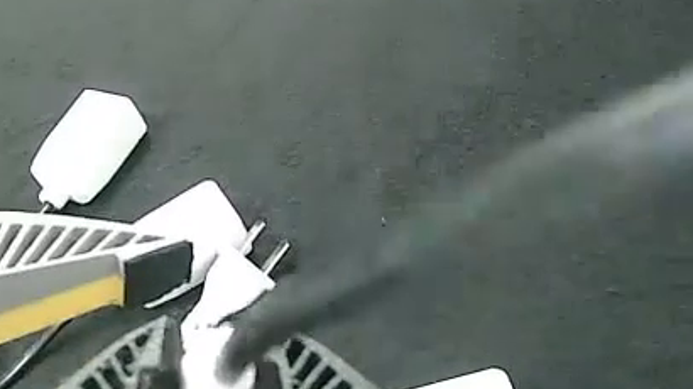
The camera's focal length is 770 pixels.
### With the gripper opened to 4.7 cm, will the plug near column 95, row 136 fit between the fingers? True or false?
true

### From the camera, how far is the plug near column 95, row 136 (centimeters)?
Estimated at 33.0 cm.

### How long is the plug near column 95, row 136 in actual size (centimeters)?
Estimated 5.8 cm.

